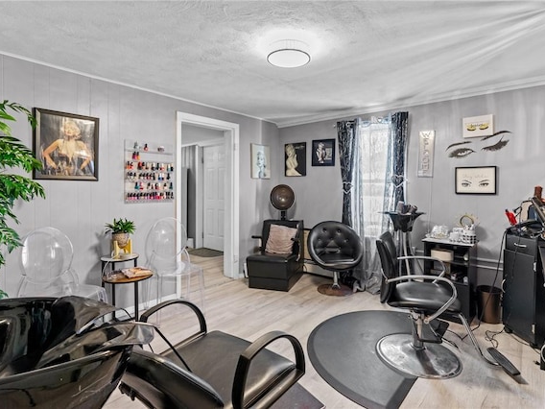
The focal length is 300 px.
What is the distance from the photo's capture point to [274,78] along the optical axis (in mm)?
2985

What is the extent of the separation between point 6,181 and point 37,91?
45.6 inches

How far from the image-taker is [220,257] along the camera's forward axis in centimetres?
577

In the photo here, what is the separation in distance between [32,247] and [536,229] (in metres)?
4.49

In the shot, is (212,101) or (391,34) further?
(212,101)

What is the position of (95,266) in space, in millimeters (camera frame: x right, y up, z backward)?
(-1790, -627, -3082)

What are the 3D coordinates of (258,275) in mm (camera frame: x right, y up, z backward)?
(-187, -967, -4112)

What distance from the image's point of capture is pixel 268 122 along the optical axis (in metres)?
4.98

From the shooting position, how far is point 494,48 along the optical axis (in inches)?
89.0

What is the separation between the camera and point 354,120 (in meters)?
4.21

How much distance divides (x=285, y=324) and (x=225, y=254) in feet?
6.35

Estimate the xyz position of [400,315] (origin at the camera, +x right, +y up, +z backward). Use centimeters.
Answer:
(137, -119, -317)

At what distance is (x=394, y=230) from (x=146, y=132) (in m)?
3.18

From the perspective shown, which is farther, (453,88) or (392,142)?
(392,142)

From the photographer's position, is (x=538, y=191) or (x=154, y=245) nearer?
(x=538, y=191)

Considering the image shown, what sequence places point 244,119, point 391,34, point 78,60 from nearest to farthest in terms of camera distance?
point 391,34 → point 78,60 → point 244,119

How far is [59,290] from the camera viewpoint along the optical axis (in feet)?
8.89

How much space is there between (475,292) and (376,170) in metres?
1.83

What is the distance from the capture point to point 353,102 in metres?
3.83

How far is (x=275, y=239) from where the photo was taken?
4.39 m

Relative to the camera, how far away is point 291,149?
497 cm

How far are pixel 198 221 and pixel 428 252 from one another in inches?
187

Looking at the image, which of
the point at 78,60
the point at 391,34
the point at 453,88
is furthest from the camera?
the point at 453,88
